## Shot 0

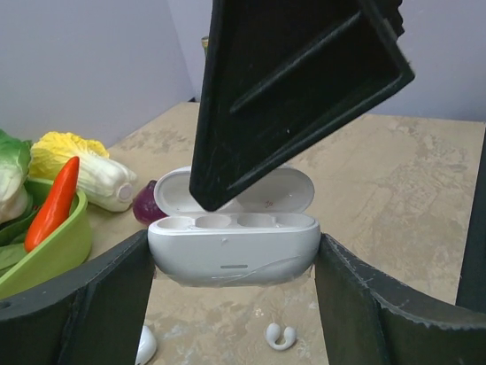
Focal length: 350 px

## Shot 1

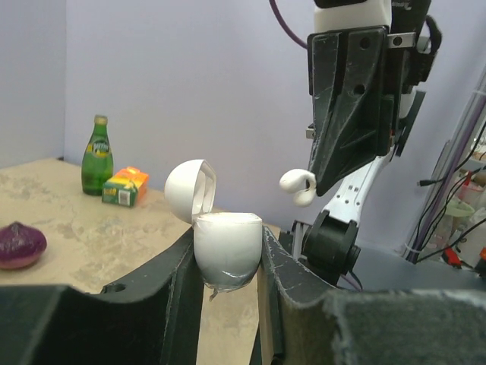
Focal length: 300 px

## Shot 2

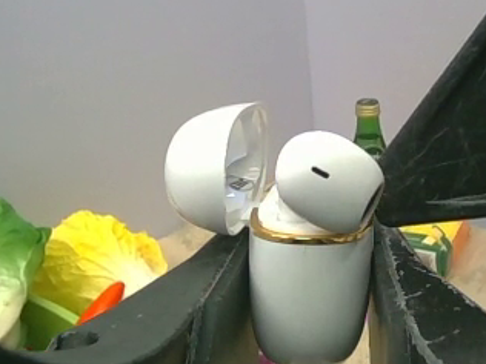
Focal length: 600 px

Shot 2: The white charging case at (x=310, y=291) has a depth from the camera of 10.0 centimetres.
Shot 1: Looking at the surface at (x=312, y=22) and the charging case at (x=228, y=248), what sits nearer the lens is the charging case at (x=228, y=248).
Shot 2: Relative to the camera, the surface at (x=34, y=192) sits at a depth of 69.6 centimetres.
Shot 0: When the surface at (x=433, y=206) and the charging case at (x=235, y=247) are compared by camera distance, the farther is the surface at (x=433, y=206).
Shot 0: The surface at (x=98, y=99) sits 74.3 centimetres from the camera.
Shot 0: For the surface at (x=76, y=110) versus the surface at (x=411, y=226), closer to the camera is the surface at (x=411, y=226).
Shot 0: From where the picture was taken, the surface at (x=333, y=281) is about 11.5 centimetres away.
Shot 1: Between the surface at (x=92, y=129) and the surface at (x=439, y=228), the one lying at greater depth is the surface at (x=92, y=129).
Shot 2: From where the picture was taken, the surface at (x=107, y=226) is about 65.6 centimetres away.
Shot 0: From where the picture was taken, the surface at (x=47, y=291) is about 8.5 centimetres away.
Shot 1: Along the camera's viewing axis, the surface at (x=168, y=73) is 76.9 centimetres out.
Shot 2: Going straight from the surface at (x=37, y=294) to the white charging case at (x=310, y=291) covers 57.7 centimetres.
